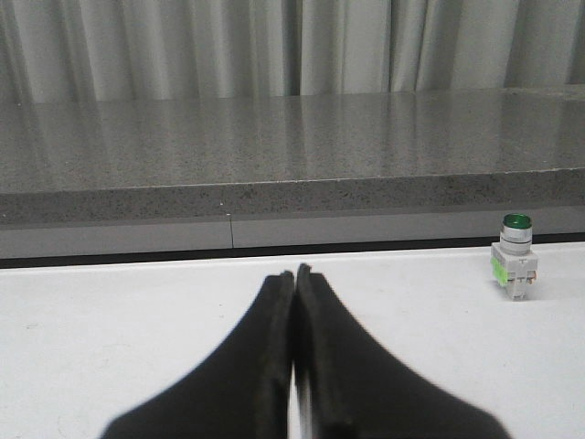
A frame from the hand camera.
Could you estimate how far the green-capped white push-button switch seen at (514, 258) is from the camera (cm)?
roughly 42.8 centimeters

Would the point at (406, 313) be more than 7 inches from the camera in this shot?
yes

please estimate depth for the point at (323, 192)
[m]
roughly 0.510 meters

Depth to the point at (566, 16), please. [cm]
roughly 107.1 centimeters

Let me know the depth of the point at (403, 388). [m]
roughly 0.067 meters

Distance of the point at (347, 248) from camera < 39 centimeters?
no

